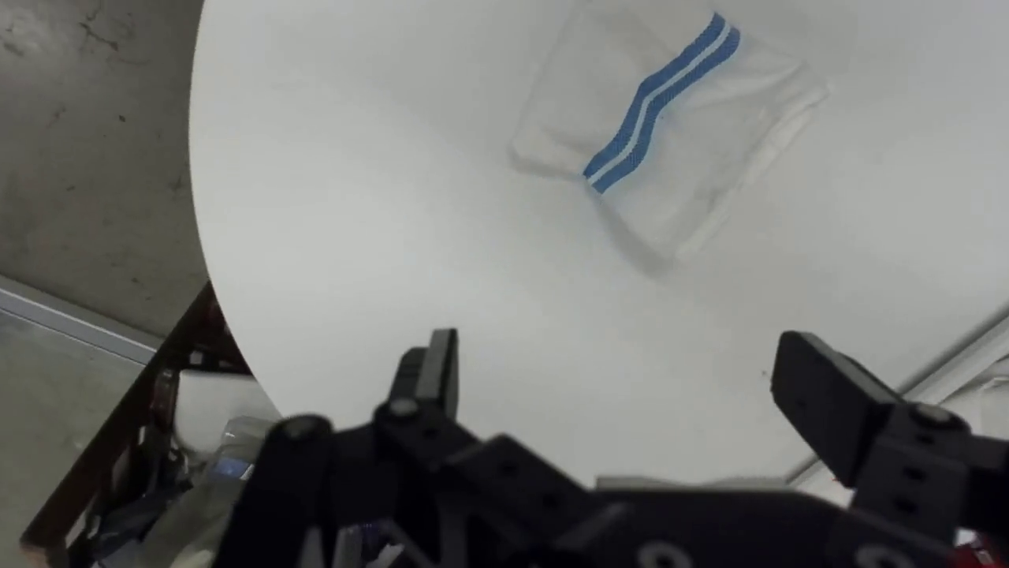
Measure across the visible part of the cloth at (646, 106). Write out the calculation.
Physical size ≈ 15.6 cm
Edge pixels: (557, 42), (750, 180)
Size in the image = √((750 - 557)² + (180 - 42)²) = 237 px
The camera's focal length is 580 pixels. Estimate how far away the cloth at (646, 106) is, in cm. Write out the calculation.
Distance from the camera = focal length · physical size / size in the image = 580 · 15.6 / 237 = 38.2 cm
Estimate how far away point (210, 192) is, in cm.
44.5
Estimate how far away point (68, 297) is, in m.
1.45
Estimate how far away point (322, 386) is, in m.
0.55
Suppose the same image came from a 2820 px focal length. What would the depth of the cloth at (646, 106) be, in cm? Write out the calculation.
Distance from the camera = focal length · physical size / size in the image = 2820 · 15.6 / 237 = 185.6 cm
